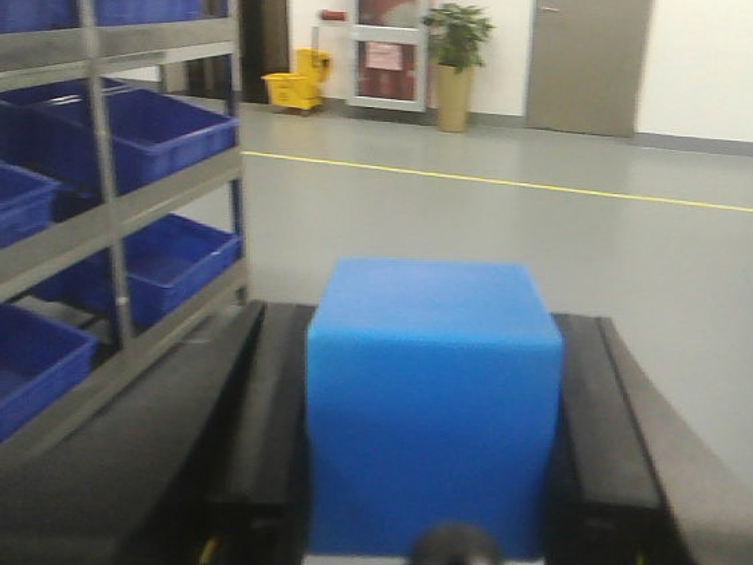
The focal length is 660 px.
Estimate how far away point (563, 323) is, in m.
0.107
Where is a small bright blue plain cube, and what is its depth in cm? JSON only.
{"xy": [435, 367], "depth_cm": 8.7}
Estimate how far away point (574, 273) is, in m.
2.658
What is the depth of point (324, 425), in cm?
8.9
